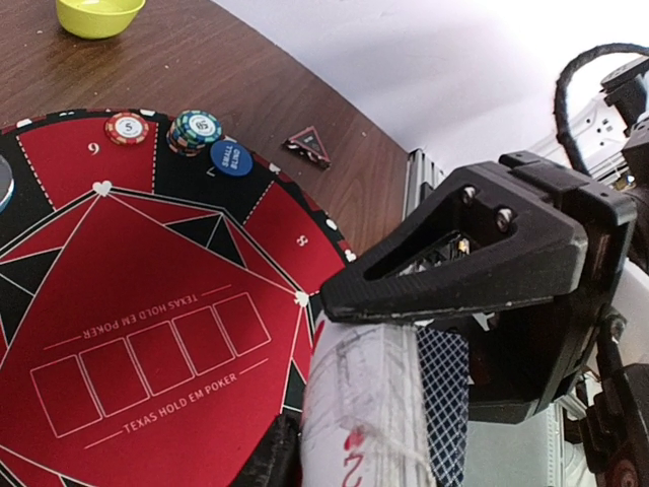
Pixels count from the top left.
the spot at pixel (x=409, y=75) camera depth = 0.563 meters.
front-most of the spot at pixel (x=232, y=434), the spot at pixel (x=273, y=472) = The spot at pixel (x=273, y=472).
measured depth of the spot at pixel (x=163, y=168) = 0.278 meters.
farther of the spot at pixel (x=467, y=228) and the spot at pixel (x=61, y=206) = The spot at pixel (x=61, y=206).
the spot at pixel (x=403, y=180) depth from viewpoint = 0.564 meters.
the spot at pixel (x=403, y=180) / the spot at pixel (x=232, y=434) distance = 0.471 meters.
